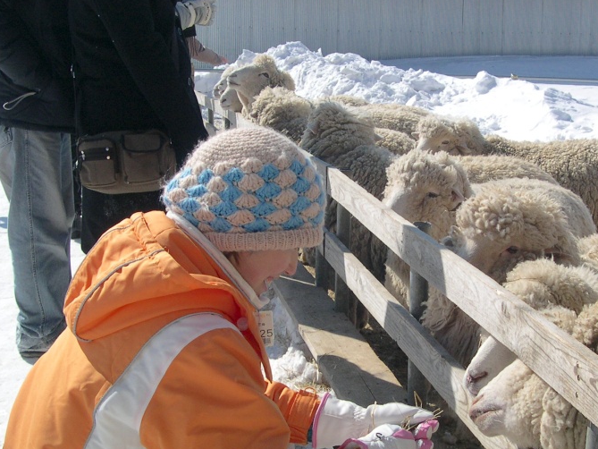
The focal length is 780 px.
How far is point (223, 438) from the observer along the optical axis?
150 centimetres

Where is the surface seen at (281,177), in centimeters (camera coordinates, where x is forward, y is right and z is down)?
(179, -4, -11)

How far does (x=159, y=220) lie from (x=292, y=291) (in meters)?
3.07

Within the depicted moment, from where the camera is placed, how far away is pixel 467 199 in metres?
4.22

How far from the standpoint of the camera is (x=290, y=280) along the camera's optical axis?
5.01 metres

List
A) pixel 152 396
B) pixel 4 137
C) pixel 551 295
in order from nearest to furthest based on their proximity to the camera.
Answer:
pixel 152 396, pixel 551 295, pixel 4 137

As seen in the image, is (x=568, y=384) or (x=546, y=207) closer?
(x=568, y=384)

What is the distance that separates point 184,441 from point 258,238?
0.51 meters

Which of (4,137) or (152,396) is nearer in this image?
(152,396)

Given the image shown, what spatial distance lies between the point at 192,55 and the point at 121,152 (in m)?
1.85

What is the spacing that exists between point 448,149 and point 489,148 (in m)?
0.39

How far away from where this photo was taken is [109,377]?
61.7 inches

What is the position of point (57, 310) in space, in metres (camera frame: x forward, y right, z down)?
(3.63, -1.10, 0.40)

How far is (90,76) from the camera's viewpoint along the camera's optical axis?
128 inches

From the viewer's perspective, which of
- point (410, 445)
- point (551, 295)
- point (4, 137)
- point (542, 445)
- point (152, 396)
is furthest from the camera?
point (4, 137)

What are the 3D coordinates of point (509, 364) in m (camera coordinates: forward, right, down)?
(2.57, 0.71, 0.47)

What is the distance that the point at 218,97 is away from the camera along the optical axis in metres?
8.15

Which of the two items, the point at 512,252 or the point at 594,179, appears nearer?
the point at 512,252

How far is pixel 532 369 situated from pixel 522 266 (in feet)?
3.22

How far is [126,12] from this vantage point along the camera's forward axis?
9.96ft

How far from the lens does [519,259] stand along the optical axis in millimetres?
3627

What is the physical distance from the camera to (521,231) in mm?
3612

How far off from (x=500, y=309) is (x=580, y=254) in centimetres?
152
